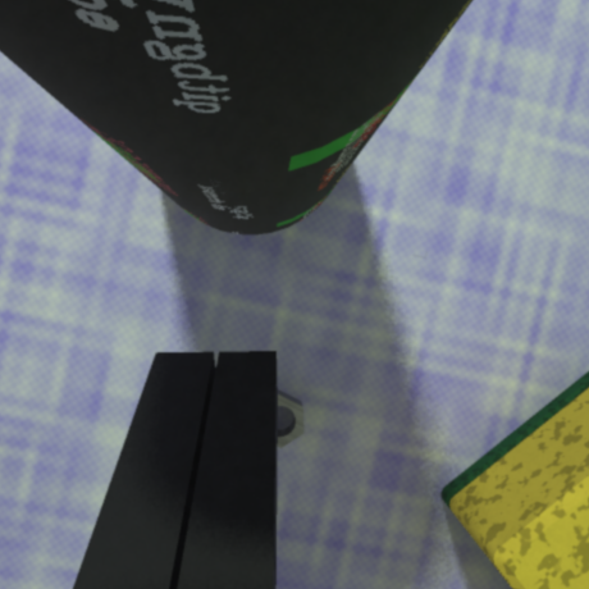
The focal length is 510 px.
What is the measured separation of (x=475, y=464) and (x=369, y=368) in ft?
0.14

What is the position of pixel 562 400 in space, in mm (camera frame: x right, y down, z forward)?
(77, 30, 145)

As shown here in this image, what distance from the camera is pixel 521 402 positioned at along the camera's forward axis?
0.15m

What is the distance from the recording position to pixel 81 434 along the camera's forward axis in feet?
0.47

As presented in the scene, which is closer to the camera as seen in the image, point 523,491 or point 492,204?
point 523,491

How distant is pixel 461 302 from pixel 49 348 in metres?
0.12

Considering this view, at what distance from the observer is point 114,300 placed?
0.14m

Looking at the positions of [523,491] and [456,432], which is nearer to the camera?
[523,491]

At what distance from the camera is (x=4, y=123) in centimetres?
13.9

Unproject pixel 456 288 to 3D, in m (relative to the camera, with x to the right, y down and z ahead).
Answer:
(0.047, -0.002, 0.147)

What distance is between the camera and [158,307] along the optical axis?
5.60 inches

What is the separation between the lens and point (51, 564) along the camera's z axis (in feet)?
0.47

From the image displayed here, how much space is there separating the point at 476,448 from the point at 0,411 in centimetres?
13.6

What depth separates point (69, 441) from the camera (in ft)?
0.47

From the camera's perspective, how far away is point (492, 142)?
146mm
